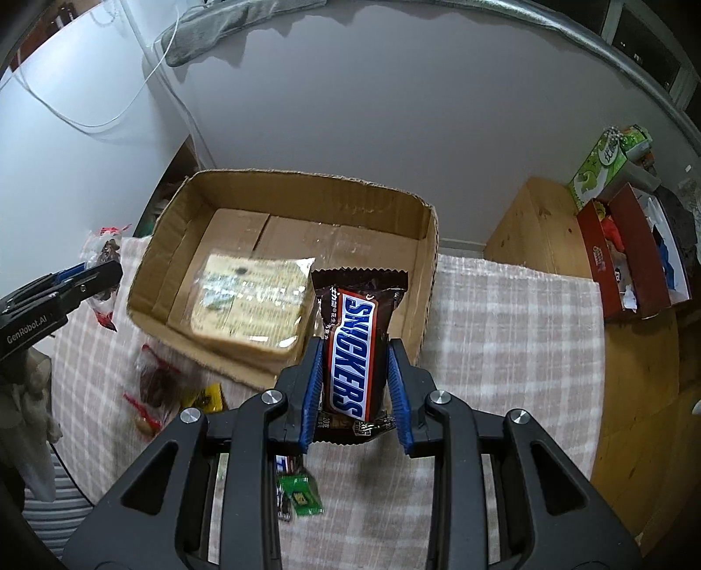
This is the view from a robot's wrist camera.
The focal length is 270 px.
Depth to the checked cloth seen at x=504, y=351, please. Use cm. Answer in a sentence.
The camera sees the checked cloth seen at x=504, y=351 at a depth of 21.3 centimeters.
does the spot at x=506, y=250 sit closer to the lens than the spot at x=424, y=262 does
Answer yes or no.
no
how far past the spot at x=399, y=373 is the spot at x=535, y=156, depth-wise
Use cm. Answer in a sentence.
Seen from the camera, the spot at x=535, y=156 lies further off than the spot at x=399, y=373 by about 44.1 centimeters.
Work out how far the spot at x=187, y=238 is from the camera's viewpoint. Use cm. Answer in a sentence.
The estimated depth of the spot at x=187, y=238 from the camera is 26.0 centimeters.
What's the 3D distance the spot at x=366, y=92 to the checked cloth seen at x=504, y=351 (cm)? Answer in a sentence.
As the crow flies, the spot at x=366, y=92 to the checked cloth seen at x=504, y=351 is 54.4 centimeters.
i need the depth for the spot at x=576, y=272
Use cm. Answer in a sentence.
From the lens, the spot at x=576, y=272 is about 48.0 centimeters away.
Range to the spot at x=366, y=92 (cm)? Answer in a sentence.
In camera coordinates, the spot at x=366, y=92 has a depth of 48.0 centimeters.
